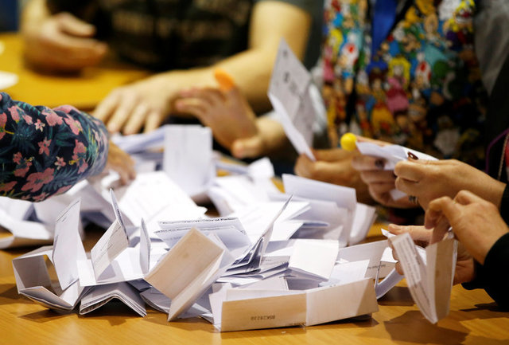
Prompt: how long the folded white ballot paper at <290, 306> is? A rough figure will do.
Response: Somewhere around 190 mm.

